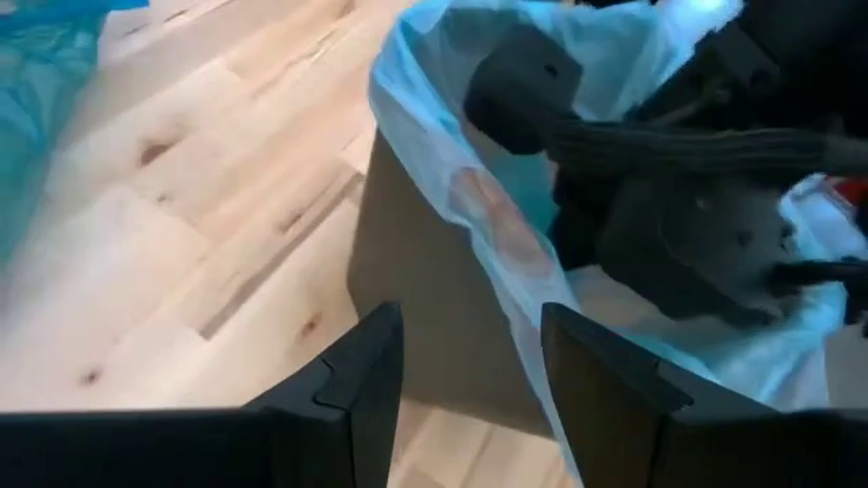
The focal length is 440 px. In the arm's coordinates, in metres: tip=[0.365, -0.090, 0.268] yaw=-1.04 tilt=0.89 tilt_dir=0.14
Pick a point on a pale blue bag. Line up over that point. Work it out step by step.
Pale blue bag: at (610, 34)
Where the gripper would land: (300, 415)
Offset right in the picture ≈ 0.095 m
Offset up in the picture ≈ 0.172 m
Picture right, in the arm's axes = (cos(yaw), sin(yaw)) = (cos(-1.04), sin(-1.04)) = (0.506, -0.862)
Picture up, in the arm's axes = (-sin(yaw), cos(yaw)) = (0.862, 0.506)
Move = offset right × picture right + offset up × picture up = 0.095 × (0.506, -0.862) + 0.172 × (0.862, 0.506) = (0.196, 0.005) m
Target = tip + move = (0.365, -0.090) + (0.196, 0.005) = (0.561, -0.085) m
Distance to move = √(0.196² + 0.005²) = 0.196 m
Already lined up (within 0.02 m)? 0.196 ≥ 0.02, so no
